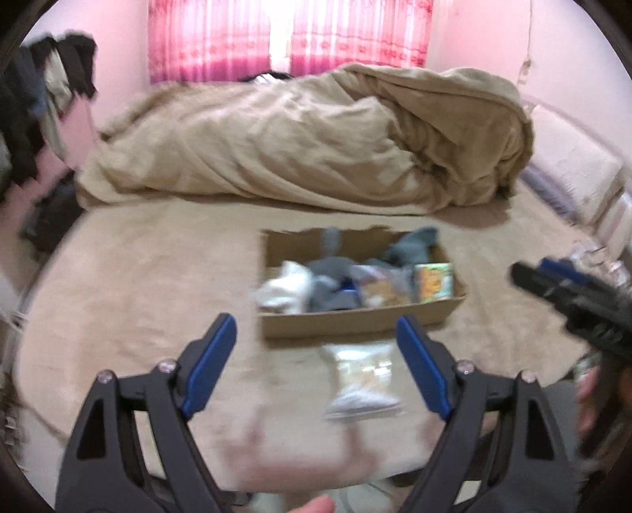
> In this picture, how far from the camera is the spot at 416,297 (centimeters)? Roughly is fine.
29
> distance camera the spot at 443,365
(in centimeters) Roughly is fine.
8
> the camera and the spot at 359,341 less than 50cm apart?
Yes
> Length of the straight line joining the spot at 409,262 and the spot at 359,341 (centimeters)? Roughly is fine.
13
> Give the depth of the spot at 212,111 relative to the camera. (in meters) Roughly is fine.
0.45
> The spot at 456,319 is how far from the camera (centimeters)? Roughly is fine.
31
